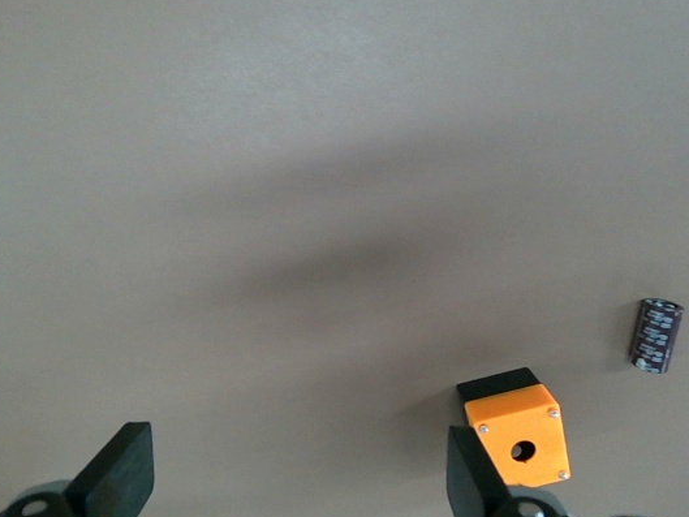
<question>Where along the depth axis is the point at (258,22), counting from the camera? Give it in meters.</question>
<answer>Somewhere near 0.381 m.</answer>
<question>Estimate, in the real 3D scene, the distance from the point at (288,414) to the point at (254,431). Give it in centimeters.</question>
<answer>Around 3.8 cm.</answer>
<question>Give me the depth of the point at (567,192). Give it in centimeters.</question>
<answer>It's 42.7 cm away.</answer>
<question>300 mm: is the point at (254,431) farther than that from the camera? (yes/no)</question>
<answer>Yes.</answer>
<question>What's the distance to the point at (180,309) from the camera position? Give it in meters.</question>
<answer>Roughly 0.445 m from the viewpoint.</answer>
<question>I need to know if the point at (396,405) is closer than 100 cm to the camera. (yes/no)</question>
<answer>Yes.</answer>
